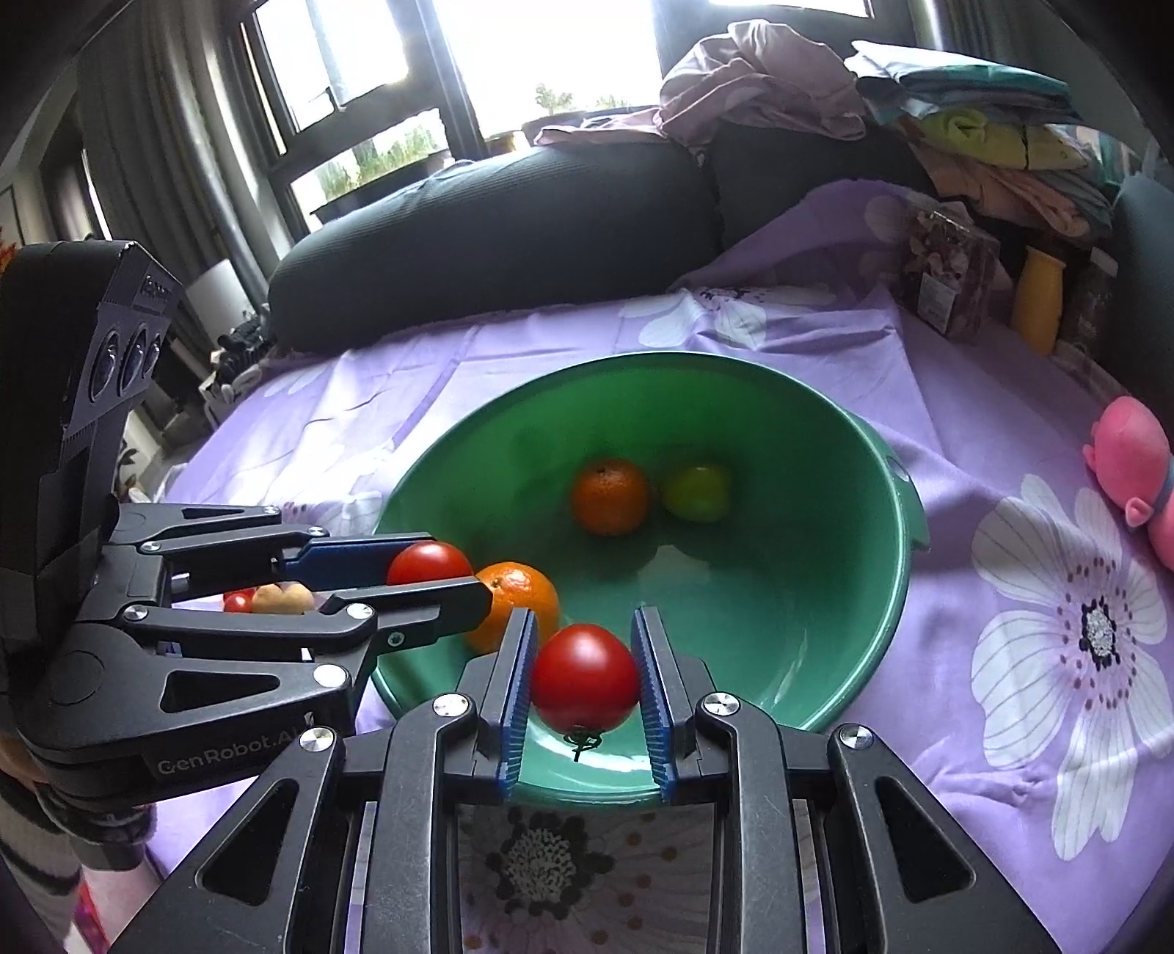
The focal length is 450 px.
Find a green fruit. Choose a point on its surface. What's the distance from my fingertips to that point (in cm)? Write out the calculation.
Where the fingertips would meet: pixel (588, 628), depth: about 12.9 cm
Green fruit: pixel (695, 494), depth: about 21.8 cm
Forward = object depth - fingertip depth = 21.8 - 12.9 = 8.9 cm
Right of the fingertips: about 5.3 cm
Down from the fingertips: about -4.1 cm
Straight-line distance = sqrt(forward^2 + right^2 + down^2) = sqrt(8.9^2 + 5.3^2 + (-4.1)^2) = 11.1 cm
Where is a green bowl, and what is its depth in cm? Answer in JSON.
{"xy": [789, 594], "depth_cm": 18.4}
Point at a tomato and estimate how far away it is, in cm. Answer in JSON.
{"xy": [425, 561], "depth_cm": 14.1}
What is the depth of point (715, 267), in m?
0.444
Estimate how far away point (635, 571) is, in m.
0.223
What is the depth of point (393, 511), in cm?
18.7
